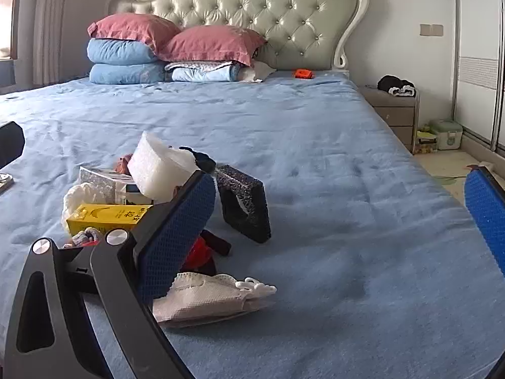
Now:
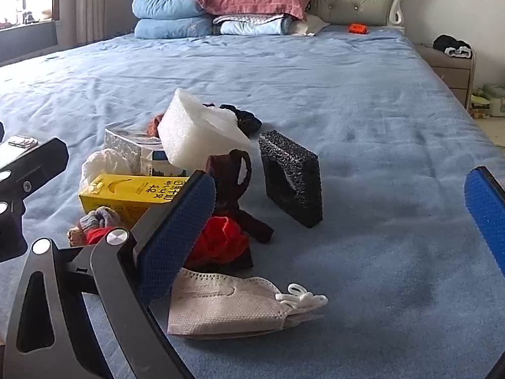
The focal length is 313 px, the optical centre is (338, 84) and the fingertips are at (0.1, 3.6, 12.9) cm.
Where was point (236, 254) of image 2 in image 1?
[202, 262]
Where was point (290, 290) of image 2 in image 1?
[246, 281]
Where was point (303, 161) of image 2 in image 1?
[251, 186]
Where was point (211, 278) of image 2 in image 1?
[185, 276]
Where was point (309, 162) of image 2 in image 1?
[257, 188]
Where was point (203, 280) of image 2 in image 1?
[179, 277]
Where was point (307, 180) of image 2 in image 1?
[256, 203]
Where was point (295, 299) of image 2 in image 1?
[251, 286]
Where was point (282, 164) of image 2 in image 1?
[234, 190]
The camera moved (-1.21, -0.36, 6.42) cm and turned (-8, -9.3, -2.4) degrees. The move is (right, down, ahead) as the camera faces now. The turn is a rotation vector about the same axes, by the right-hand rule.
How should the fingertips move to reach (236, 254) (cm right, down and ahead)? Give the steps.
Match in image 1: (202, 262)
Lens distortion: too large to triangulate
Estimated depth ~ 18.1 cm
Right of the camera ~ -7.0 cm
Down from the camera ~ 11.6 cm
Offset = (right, down, depth) - fingertips = (-7.0, 11.6, 18.1) - (0.1, 3.6, 12.9) = (-7.1, 8.0, 5.2) cm
If I closed now, would that point be between the fingertips? no
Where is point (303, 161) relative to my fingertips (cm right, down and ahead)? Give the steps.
Match in image 1: (251, 186)
Lens distortion: too large to triangulate
Estimated depth ~ 22.3 cm
Right of the camera ~ -2.6 cm
Down from the camera ~ 5.6 cm
Offset = (right, down, depth) - fingertips = (-2.6, 5.6, 22.3) - (0.1, 3.6, 12.9) = (-2.7, 2.0, 9.4) cm
If I closed now, would that point be between the fingertips? no
